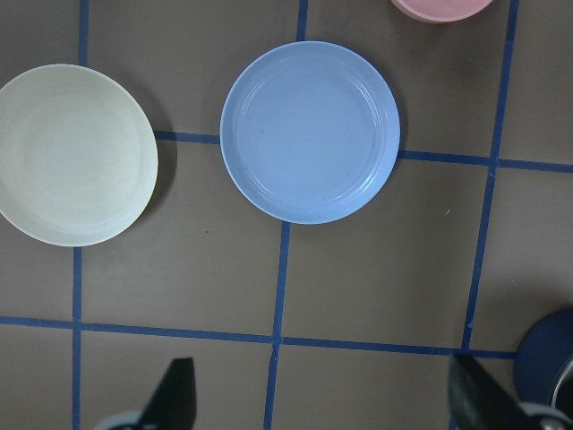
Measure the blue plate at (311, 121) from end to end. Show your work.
Real size ~ 20.2 cm
Edges: (309, 41), (309, 223)
Apparent size = 223 - 41 = 182 px
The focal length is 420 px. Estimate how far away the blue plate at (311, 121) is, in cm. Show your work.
Depth = focal length * real size / apparent size = 420 * 20.2 / 182 = 46.6 cm
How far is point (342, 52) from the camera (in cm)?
45.7
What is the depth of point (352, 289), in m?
0.515
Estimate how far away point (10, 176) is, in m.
0.478
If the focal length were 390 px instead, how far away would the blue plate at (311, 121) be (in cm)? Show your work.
Depth = focal length * real size / apparent size = 390 * 20.2 / 182 = 43.3 cm
